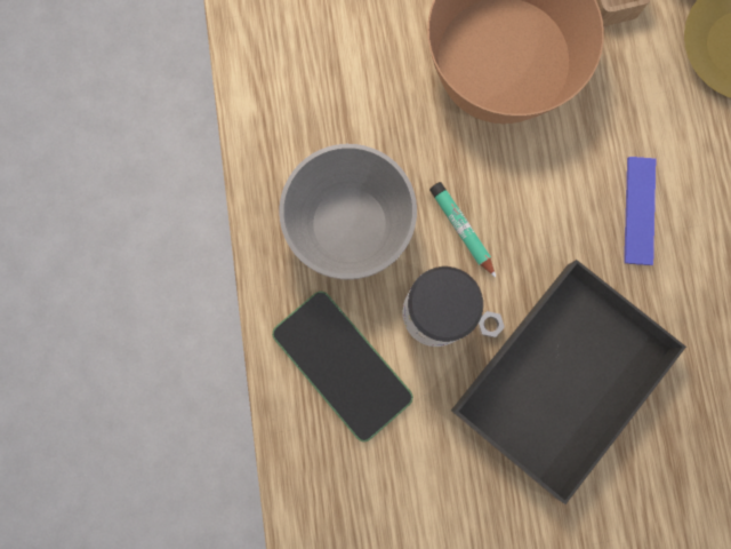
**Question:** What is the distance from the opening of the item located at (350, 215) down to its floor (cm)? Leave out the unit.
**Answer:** 6.5

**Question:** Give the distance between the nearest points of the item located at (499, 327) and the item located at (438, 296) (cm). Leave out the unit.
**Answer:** 0.9

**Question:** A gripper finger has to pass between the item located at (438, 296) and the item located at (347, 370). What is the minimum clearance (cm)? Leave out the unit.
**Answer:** 4.0

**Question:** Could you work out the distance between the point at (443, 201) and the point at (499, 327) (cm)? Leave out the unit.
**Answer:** 15.3

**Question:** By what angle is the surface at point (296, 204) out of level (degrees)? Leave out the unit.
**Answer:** 67

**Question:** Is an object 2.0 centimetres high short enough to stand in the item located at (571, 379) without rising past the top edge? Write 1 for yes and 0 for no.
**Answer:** 1

